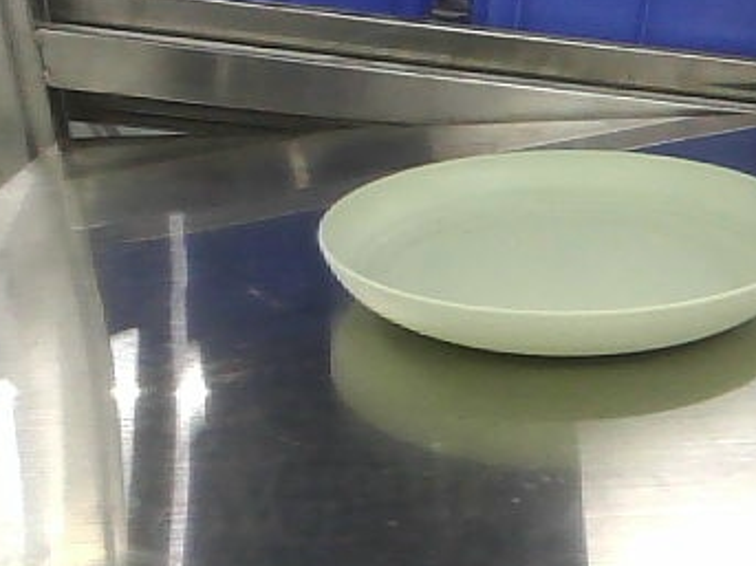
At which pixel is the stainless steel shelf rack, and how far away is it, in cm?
(54, 64), 75.4 cm
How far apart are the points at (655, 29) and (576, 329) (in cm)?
52.5
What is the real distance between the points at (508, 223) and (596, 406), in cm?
18.3
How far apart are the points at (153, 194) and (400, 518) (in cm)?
54.9
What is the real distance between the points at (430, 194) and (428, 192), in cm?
0.2
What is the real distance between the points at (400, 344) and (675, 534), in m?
0.17
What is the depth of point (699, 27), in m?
0.86
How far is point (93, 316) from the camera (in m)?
0.86
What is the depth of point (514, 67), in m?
0.83
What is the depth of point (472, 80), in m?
0.81
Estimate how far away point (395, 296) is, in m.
0.41
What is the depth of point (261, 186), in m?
0.81
